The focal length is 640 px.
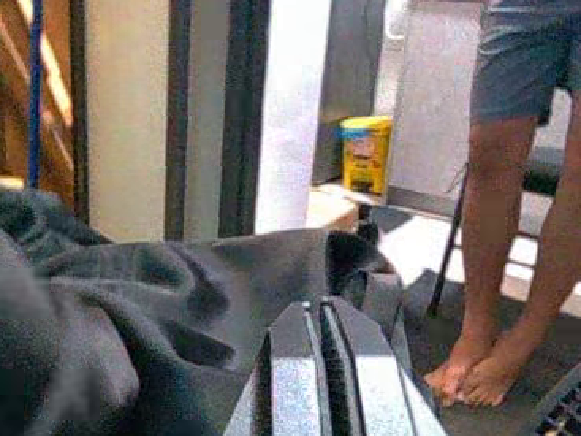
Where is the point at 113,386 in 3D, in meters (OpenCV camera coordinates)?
(-0.044, 0.042, 0.155)

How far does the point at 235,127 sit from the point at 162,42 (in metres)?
0.190

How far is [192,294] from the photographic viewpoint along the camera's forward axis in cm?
25.8

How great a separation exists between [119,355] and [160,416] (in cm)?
2.0

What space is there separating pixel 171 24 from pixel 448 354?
35.26 inches

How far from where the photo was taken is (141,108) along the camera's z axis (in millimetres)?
1011

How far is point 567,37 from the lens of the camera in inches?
45.82

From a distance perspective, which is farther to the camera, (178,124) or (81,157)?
(81,157)

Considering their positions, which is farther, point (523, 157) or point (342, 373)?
point (523, 157)

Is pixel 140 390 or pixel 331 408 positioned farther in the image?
pixel 140 390

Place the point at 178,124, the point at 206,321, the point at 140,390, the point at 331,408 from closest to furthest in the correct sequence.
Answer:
the point at 331,408 < the point at 140,390 < the point at 206,321 < the point at 178,124

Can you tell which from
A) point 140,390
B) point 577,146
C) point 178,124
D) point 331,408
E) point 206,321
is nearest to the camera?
point 331,408

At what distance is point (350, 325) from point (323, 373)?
12 millimetres

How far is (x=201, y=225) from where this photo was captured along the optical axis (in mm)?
1099

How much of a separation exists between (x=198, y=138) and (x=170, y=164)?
0.083 m

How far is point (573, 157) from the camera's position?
1.145m

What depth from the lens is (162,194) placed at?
101.0 cm

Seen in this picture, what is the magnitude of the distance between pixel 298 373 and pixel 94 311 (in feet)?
0.398

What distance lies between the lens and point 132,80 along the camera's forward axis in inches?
39.96

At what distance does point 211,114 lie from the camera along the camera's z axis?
1.051 m

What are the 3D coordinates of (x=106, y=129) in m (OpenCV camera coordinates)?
(-0.316, -0.151, 1.083)

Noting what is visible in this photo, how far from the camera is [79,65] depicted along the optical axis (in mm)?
1101

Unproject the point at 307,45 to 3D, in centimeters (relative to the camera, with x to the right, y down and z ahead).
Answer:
(2.9, -31.0, 116.7)
